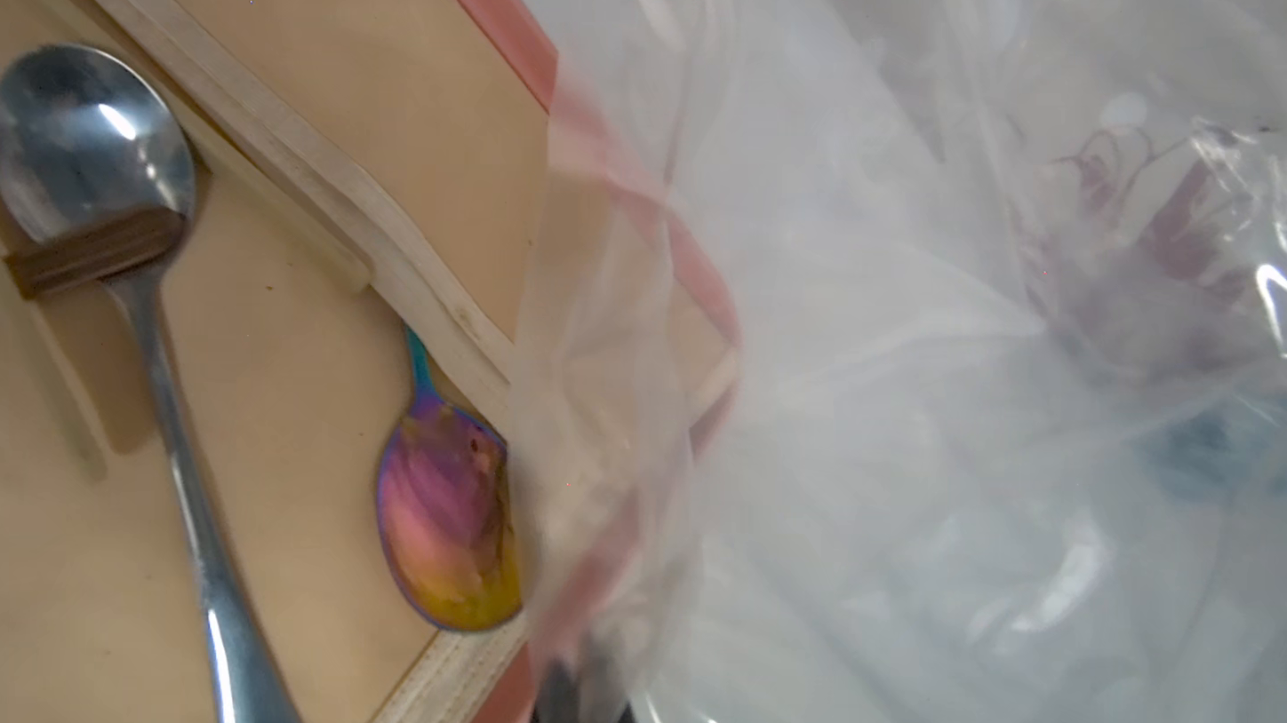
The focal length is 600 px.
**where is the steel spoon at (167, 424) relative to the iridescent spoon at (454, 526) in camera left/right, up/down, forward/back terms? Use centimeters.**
Left: 6.1cm / up: 2.6cm / back: 1.5cm.

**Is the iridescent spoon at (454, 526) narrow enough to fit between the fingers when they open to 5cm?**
Yes.

